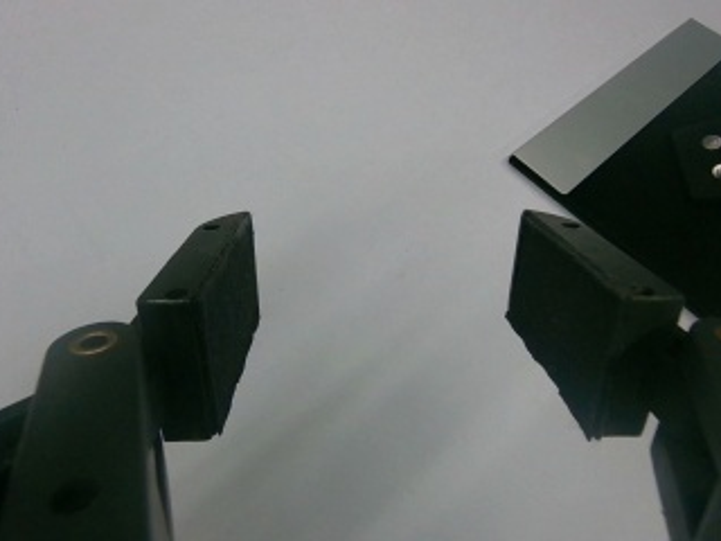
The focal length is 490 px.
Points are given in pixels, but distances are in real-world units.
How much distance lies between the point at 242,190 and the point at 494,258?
0.347 feet

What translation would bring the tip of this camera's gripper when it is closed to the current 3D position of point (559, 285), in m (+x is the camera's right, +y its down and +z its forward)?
(0.034, 0.007, -0.015)

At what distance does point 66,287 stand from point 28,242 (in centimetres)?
2.6

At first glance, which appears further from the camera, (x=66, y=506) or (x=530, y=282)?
(x=530, y=282)

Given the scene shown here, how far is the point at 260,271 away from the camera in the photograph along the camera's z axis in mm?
184

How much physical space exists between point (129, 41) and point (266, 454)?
205mm

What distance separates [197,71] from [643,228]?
21.1 cm

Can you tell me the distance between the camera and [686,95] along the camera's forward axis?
0.795ft

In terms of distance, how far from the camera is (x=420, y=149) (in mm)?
219

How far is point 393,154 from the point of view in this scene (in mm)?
216

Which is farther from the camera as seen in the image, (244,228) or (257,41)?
(257,41)

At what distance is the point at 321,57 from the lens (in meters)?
0.24

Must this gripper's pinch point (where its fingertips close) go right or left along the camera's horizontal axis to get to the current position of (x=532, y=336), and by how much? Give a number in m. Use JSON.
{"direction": "right", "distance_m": 0.033}

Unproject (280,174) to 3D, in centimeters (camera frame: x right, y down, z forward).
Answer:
(-3.4, -4.0, 20.6)

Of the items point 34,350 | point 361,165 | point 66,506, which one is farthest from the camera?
point 361,165

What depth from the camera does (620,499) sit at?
0.16m

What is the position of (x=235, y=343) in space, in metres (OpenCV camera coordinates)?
(-0.024, 0.014, 0.094)

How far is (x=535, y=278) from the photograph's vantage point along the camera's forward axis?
0.10 metres

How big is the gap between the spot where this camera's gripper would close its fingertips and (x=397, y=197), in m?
0.10

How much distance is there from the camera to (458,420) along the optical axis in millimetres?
165

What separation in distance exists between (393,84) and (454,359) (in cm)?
13.7

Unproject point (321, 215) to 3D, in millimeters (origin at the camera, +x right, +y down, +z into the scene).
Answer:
(-16, -22, 198)

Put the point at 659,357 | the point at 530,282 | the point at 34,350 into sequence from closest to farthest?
the point at 659,357, the point at 530,282, the point at 34,350

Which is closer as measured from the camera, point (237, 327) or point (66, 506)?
point (66, 506)

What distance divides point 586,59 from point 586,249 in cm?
21.2

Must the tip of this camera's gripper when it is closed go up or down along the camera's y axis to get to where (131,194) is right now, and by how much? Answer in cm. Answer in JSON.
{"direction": "up", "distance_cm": 2.6}

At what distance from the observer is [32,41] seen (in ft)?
0.75
